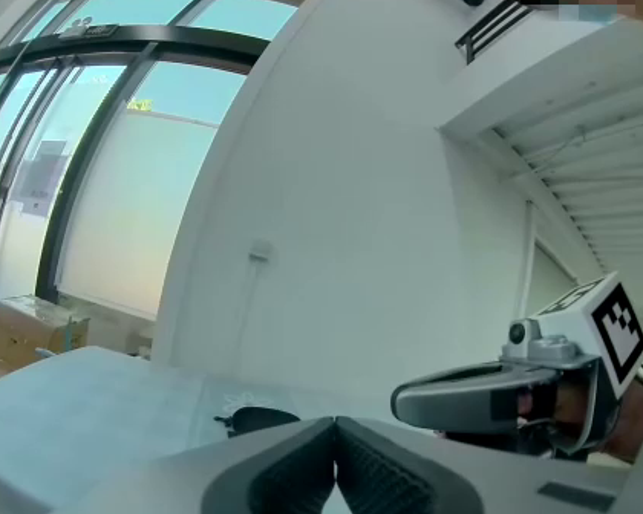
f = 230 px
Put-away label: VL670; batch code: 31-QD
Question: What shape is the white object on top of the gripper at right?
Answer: It is shaped like a cube.

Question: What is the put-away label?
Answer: The put-away label is VL670.

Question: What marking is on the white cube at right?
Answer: A black and white square marker pattern

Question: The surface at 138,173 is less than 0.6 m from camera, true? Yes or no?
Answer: no

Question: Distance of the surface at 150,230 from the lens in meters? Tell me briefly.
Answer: The scene depth at the surface at 150,230 is 1.27 m.

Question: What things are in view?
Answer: Grippers, a table, a cardboard box, windows, white walls, a railing

